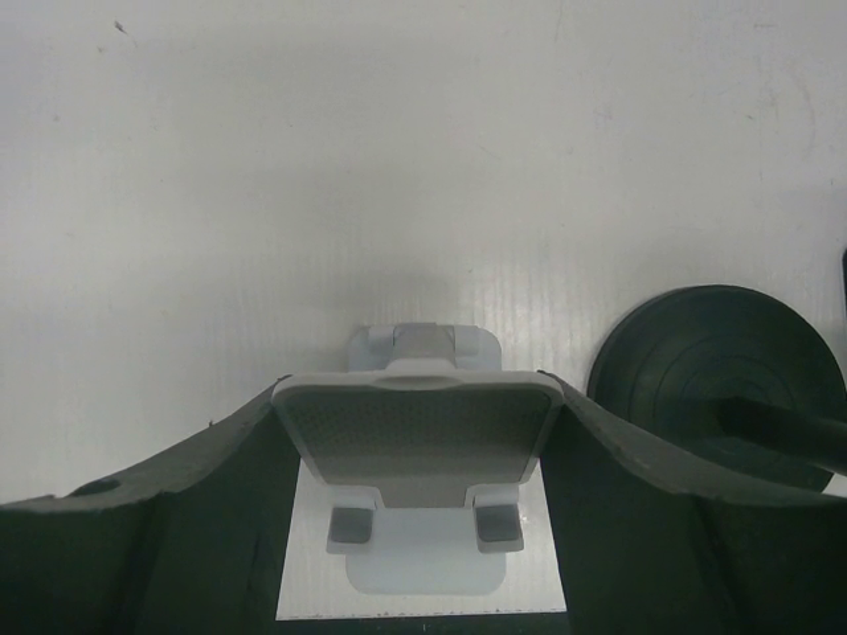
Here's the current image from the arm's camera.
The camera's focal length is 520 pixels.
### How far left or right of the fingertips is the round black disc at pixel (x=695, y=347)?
11.9cm right

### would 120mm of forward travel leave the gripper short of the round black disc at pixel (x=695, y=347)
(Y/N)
N

